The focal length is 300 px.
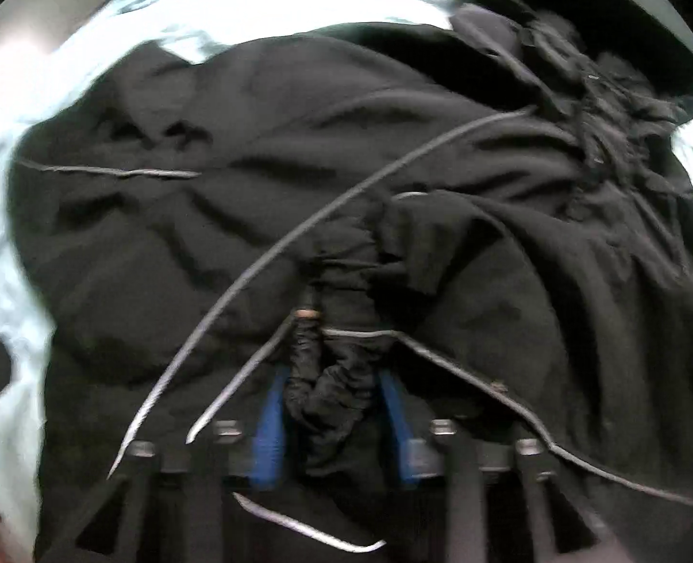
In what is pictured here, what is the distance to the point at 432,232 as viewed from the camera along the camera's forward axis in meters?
0.11

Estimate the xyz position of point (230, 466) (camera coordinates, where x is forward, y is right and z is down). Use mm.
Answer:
(60, -29, 47)

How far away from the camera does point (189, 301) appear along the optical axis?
0.429 ft

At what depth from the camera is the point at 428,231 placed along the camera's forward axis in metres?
0.11

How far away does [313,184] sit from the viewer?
0.464 ft

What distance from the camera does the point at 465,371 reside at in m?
0.09

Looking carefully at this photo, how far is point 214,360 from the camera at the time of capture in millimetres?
128

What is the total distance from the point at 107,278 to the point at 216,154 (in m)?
0.09

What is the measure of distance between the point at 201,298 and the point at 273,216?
0.176 ft

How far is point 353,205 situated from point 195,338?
0.328 ft

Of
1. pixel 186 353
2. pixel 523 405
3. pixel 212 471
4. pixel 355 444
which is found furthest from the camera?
pixel 186 353

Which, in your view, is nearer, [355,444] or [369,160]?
[355,444]

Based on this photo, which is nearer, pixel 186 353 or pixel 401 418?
pixel 401 418

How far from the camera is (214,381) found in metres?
0.13

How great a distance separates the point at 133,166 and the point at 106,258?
0.06 metres

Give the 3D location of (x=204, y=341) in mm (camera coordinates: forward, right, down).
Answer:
(126, -68, 28)

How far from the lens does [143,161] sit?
0.14 m

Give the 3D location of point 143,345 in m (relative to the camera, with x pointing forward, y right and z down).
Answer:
(0.120, -0.102, 0.031)

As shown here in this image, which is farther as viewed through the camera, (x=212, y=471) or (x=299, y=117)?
(x=299, y=117)

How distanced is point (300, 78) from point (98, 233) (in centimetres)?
15.4

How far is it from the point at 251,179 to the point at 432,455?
14.4 cm

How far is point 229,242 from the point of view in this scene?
13.5cm

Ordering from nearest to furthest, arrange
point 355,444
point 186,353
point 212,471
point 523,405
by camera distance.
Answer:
point 212,471, point 523,405, point 355,444, point 186,353
